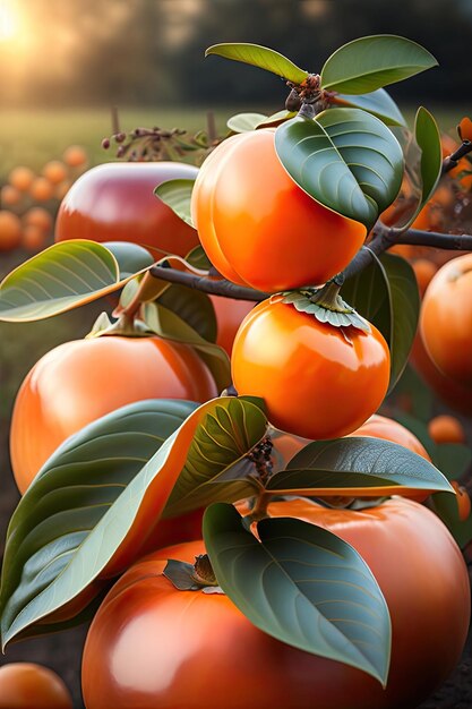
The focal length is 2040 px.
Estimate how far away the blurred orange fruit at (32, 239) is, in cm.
223.1
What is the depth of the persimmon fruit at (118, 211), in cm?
104.5
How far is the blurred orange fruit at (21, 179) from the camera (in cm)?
237.8
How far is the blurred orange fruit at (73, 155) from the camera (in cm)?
234.4
